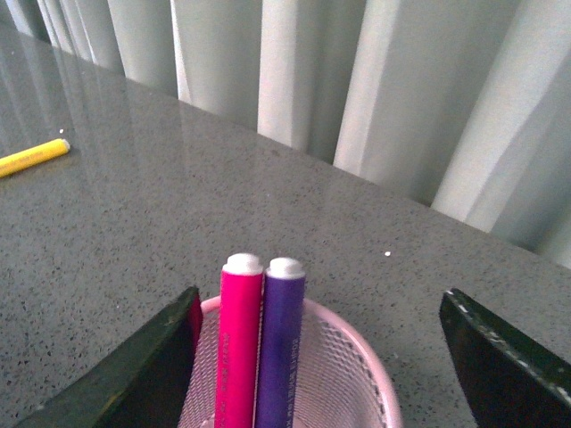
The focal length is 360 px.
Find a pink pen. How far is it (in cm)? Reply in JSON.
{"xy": [241, 280], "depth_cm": 12.1}
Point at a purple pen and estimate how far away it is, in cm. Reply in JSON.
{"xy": [284, 287], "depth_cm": 12.2}
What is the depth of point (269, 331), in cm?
12.4
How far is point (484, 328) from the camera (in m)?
0.079
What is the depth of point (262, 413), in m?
0.127
